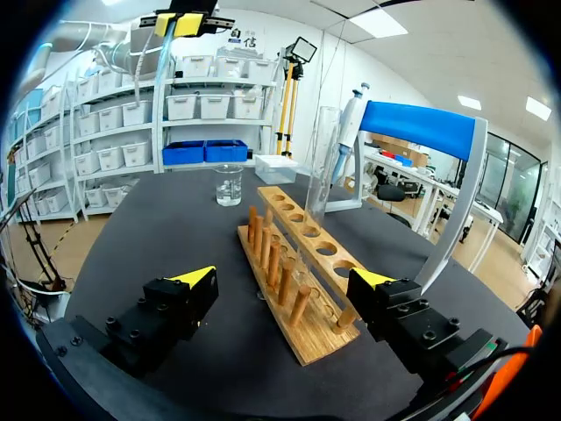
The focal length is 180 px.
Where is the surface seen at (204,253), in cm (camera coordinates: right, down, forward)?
(-12.2, 7.5, 25.9)

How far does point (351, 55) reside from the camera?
219.1 cm

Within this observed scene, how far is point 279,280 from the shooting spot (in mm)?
209

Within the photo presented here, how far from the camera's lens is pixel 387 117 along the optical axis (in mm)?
264

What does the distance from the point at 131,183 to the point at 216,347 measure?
2139mm

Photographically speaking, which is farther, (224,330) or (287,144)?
(287,144)

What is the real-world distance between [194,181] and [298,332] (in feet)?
1.755

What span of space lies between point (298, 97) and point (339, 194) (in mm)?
2211

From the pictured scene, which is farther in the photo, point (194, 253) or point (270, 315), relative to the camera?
point (194, 253)

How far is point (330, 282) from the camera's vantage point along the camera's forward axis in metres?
0.134

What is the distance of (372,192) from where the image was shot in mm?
2967

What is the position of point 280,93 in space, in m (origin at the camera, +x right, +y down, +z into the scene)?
(-0.034, -1.097, 1.588)

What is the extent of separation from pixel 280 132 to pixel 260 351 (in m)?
1.760

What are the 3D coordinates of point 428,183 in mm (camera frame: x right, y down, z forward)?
(1337, -196, 1329)

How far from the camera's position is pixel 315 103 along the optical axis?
2.361 meters

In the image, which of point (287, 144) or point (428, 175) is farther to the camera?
point (287, 144)

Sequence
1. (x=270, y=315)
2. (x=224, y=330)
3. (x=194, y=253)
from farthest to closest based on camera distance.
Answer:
(x=194, y=253), (x=270, y=315), (x=224, y=330)

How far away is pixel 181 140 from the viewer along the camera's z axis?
1.914m

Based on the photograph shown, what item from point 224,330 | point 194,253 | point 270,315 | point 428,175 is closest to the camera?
point 224,330

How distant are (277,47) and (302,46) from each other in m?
0.881

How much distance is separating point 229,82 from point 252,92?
0.954 ft

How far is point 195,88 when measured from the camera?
1605 mm

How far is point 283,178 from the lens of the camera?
0.582 meters
